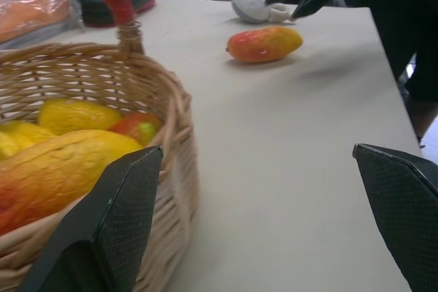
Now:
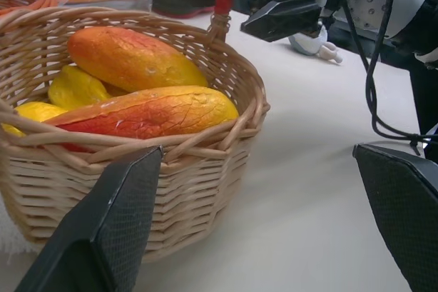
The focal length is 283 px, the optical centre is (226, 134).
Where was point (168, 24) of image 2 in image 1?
[79, 49]
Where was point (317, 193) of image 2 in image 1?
[295, 178]
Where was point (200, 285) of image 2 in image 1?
out of view
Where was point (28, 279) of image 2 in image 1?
on the gripper
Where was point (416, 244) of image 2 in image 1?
on the gripper
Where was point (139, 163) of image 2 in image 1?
on the gripper
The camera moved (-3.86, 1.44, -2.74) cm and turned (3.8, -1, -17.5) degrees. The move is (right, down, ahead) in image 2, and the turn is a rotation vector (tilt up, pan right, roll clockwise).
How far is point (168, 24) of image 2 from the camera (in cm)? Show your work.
Same point in image 1: (79, 49)
Lens distortion: small
Corrected for the turn = (79, 49) rotated by (-3.8, 1, 17.5) degrees = (117, 31)
Shift in x = 117 − 168 = -51 px
Pixels from centre = 117 − 226 = -109 px
Depth = (focal length × move right − pixels from centre × move ahead) ÷ shift = (283 × (-3.86) − (-109) × (-2.74)) ÷ (-51) = (-1092.38 − 298.66) ÷ (-51) = -1391.04 ÷ (-51) = 27.3 cm
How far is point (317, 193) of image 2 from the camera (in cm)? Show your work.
Same point in image 1: (295, 178)
Lens distortion: small
Corrected for the turn = (295, 178) rotated by (-3.8, 1, 17.5) degrees = (282, 217)
Shift in x = 282 − 317 = -35 px
Pixels from centre = 282 − 226 = 56 px
Depth = (focal length × move right − pixels from centre × move ahead) ÷ shift = (283 × (-3.86) − 56 × (-2.74)) ÷ (-35) = (-1092.38 − (-153.44)) ÷ (-35) = -938.94 ÷ (-35) = 26.8 cm
